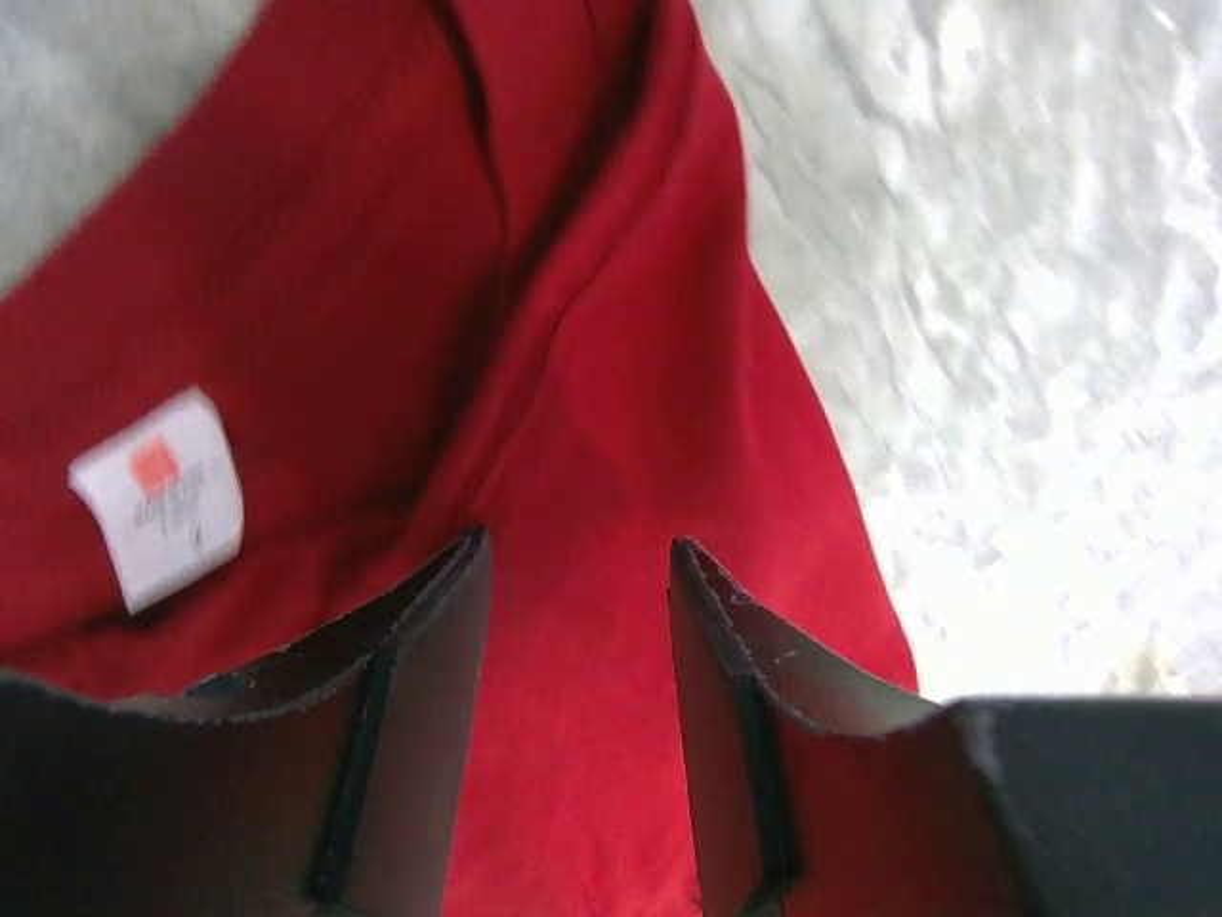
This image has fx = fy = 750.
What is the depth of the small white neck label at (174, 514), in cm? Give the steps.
Real size: about 2.7 cm
Edge pixels: (132, 429), (204, 574)
Apparent size = sqrt((204 - 132)^2 + (574 - 429)^2) = 162 px
Depth = focal length * real size / apparent size = 750 * 2.7 / 162 = 12.5 cm
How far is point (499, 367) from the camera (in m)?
0.142
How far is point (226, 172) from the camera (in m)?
0.106
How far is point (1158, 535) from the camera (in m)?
0.379
